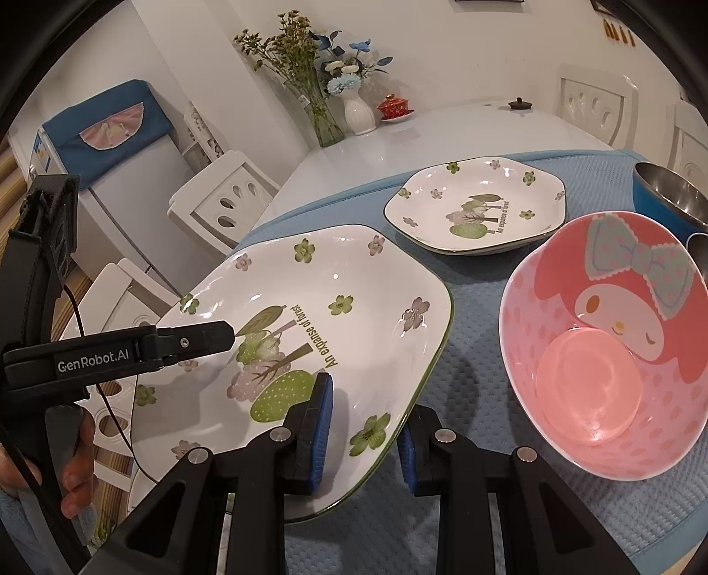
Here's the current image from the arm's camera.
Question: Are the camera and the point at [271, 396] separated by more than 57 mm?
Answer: Yes

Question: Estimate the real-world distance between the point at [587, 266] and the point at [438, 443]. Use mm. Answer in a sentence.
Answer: The distance from the point at [587, 266] to the point at [438, 443] is 142 mm.

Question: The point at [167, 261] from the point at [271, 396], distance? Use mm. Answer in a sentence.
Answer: distance from the point at [167, 261] to the point at [271, 396] is roughly 988 mm

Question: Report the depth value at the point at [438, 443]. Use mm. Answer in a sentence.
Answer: Seen from the camera, the point at [438, 443] lies at a depth of 73 mm.

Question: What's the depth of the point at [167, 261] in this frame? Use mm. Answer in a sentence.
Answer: Seen from the camera, the point at [167, 261] lies at a depth of 827 mm.

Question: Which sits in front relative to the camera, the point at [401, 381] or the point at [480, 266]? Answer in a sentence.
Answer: Of the point at [401, 381] and the point at [480, 266], the camera is closer to the point at [401, 381].

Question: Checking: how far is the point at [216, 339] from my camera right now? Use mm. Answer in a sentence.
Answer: The point at [216, 339] has a depth from the camera of 141 mm.

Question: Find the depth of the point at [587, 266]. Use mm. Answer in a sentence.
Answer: The distance between the lens and the point at [587, 266] is 120 mm.

